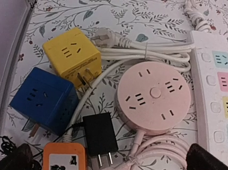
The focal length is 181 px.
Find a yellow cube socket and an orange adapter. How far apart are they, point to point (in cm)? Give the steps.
Yellow cube socket: pixel (70, 54), depth: about 22.3 cm
Orange adapter: pixel (64, 168), depth: about 17.2 cm
Offset in the image plane: about 12.8 cm
Depth offset = 22.3 - 17.2 = 5.1 cm
Distance = sqrt(offset in the image plane^2 + depth offset^2) = sqrt(12.8^2 + 5.1^2) = 13.8 cm
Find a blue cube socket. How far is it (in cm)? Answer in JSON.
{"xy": [44, 99], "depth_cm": 18.8}
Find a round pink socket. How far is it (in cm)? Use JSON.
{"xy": [154, 95], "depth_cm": 22.4}
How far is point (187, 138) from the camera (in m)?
0.220
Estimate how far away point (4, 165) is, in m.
0.066
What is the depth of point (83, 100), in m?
0.241
